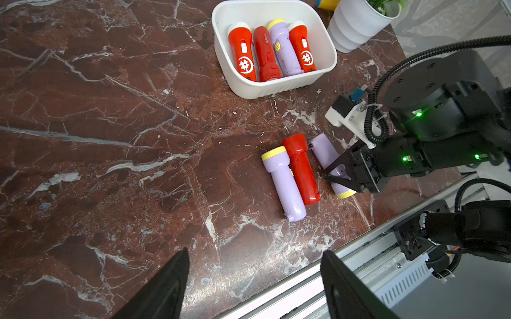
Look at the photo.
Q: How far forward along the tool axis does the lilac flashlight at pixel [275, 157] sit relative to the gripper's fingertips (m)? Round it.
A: Roughly 0.21 meters.
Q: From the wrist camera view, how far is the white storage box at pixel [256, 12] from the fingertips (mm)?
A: Roughly 417 millimeters.
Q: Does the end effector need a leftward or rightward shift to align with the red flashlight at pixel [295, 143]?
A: Right.
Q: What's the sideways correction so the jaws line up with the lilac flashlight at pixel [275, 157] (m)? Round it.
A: 0.04 meters right.
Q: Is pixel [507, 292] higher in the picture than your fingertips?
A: No.
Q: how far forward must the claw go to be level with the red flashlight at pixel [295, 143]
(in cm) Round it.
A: Roughly 24 centimeters.
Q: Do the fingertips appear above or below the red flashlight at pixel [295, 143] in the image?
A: Below.
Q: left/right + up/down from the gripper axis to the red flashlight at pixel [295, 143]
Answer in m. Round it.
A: 0.08 meters right; 0.04 meters down.
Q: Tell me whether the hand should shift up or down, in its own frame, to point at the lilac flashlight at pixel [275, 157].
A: Down.
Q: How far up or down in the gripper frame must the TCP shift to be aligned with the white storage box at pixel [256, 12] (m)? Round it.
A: 0.17 meters up.
